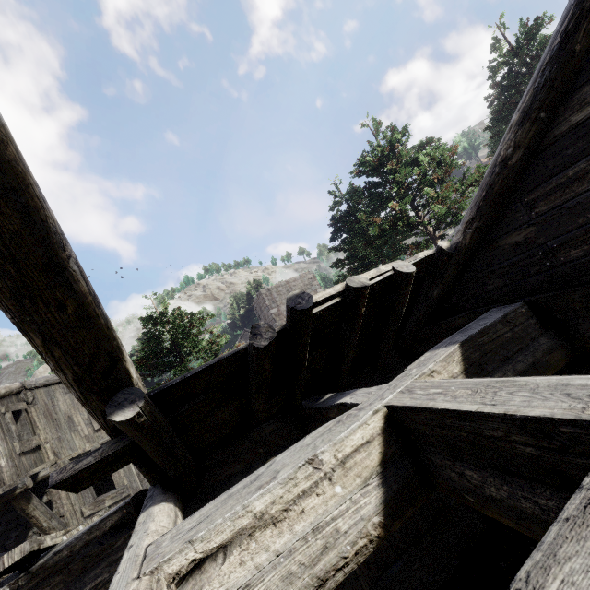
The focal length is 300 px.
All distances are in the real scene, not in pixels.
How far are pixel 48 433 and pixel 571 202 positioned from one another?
576 inches

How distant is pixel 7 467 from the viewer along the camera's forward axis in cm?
793

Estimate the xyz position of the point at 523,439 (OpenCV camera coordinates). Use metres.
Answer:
(1.16, 0.73, 1.49)

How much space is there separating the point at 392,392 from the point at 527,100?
129 inches

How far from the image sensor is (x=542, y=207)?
3312 millimetres

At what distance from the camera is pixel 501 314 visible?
336cm

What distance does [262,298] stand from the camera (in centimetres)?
2753

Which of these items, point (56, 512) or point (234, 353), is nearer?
point (234, 353)

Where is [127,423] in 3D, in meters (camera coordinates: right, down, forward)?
(-1.26, 0.97, 2.22)

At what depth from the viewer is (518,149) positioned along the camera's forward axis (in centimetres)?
323

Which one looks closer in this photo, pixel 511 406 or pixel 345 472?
pixel 511 406

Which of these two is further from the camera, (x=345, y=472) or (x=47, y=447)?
(x=47, y=447)

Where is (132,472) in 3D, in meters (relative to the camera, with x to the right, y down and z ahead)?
(-5.80, 6.33, 10.52)

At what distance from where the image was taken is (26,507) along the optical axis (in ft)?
26.4

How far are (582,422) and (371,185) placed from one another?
449 inches

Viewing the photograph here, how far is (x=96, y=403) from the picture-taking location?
2443mm

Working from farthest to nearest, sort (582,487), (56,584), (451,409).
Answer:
(56,584)
(451,409)
(582,487)

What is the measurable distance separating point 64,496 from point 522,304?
44.6 feet

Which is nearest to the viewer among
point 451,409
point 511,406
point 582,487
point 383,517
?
point 582,487

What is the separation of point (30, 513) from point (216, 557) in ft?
33.4

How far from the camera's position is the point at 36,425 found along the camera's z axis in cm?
1012

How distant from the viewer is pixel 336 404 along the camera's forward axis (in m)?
3.30

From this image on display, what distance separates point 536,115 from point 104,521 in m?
6.64
